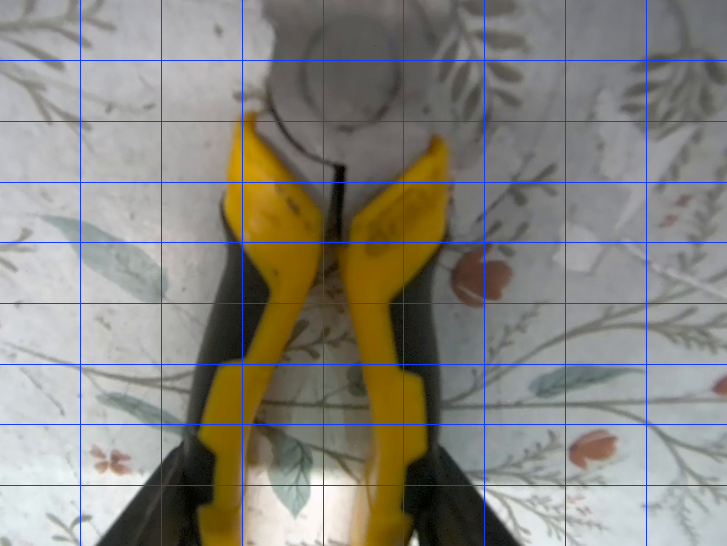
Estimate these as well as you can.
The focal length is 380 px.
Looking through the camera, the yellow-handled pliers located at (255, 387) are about 6.7 centimetres away.
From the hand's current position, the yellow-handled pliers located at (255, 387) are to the left.
